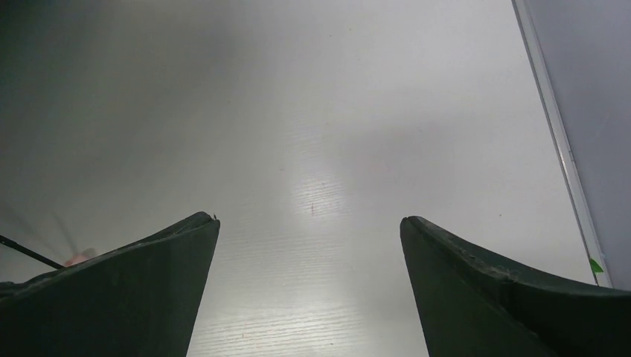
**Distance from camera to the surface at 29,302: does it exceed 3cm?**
Yes

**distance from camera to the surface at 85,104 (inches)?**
About 19.4in

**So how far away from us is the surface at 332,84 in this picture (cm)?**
About 44.0cm

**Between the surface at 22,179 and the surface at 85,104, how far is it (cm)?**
About 14.8cm

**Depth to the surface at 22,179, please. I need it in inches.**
About 19.1in

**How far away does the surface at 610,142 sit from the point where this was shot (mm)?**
About 357mm

